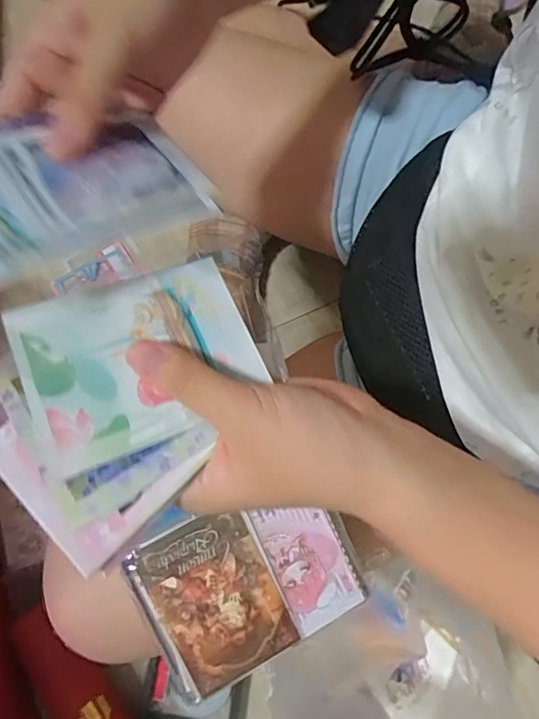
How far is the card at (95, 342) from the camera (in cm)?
22.1
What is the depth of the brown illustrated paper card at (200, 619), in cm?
29.7
